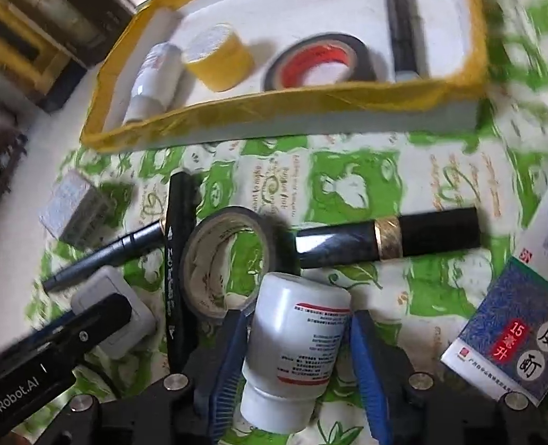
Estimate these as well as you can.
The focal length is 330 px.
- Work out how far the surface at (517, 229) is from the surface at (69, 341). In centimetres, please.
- Around 19.9 centimeters, point to point.
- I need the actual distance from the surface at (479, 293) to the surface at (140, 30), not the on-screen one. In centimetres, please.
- I get 35.8 centimeters.
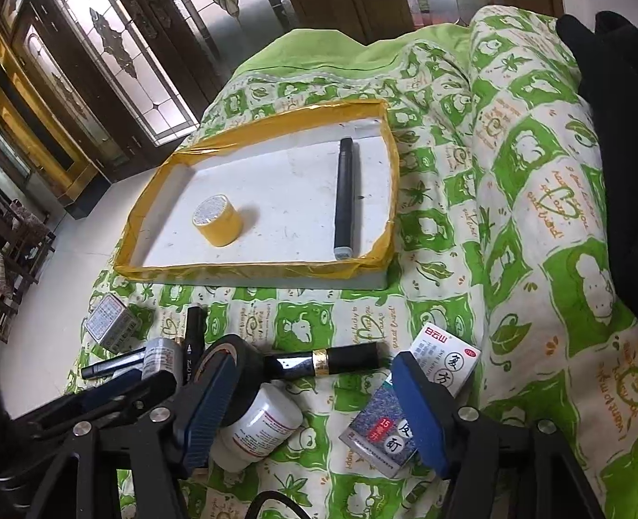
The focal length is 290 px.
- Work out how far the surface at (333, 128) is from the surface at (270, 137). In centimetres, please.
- Around 7.7 centimeters, point to point.
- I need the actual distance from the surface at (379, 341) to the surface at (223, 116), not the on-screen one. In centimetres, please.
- I get 40.4 centimeters.
